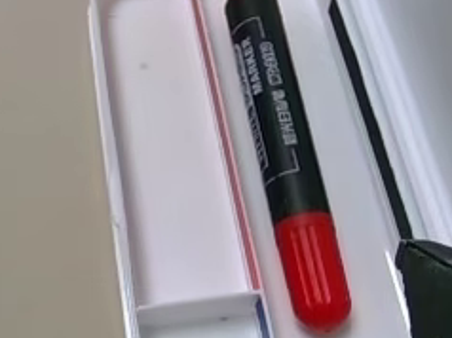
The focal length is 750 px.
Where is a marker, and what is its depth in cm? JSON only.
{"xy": [297, 198], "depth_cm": 21.9}
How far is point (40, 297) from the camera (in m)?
0.227
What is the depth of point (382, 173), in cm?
23.0
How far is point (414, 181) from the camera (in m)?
0.219
